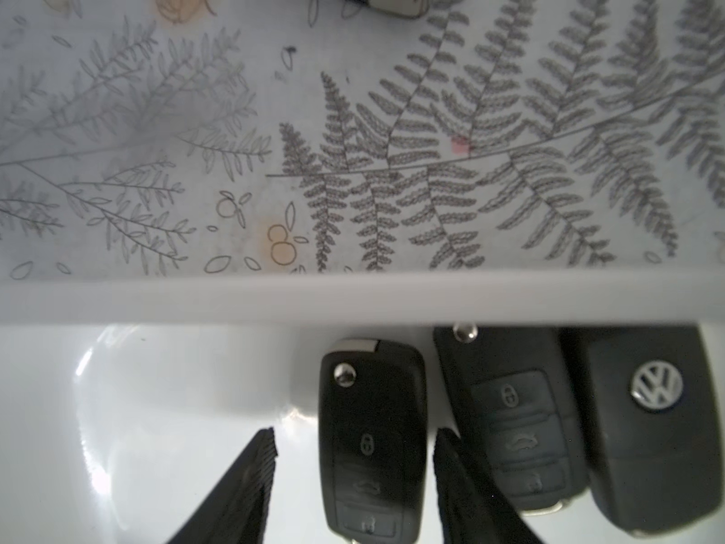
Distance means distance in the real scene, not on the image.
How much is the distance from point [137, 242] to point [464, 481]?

12.6 centimeters.

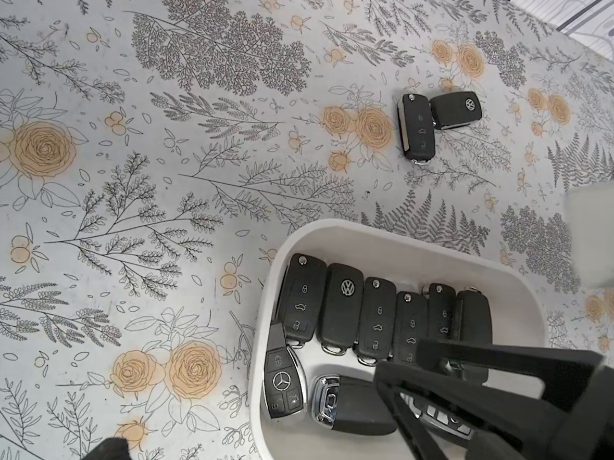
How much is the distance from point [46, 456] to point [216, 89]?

28.0 centimeters.

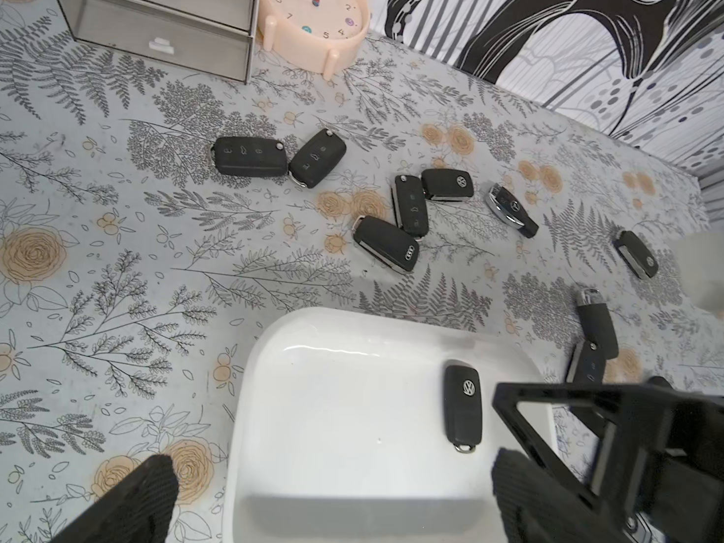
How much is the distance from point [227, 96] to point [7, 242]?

21.6 centimeters.

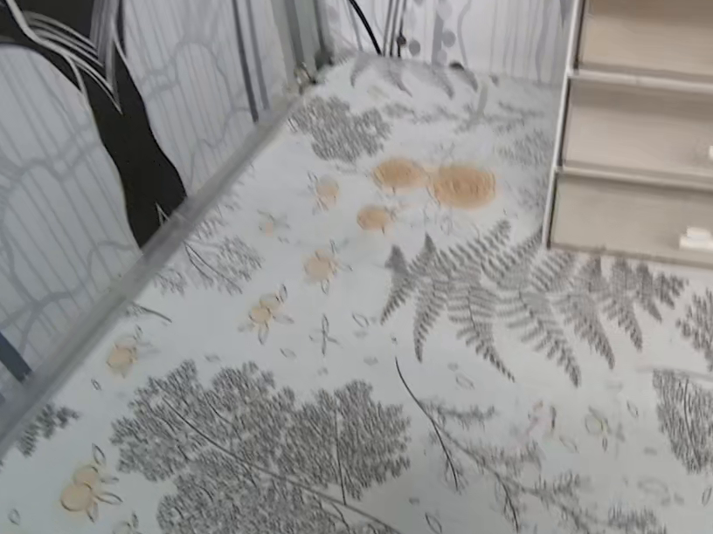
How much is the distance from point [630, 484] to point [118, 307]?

25.2 centimeters.

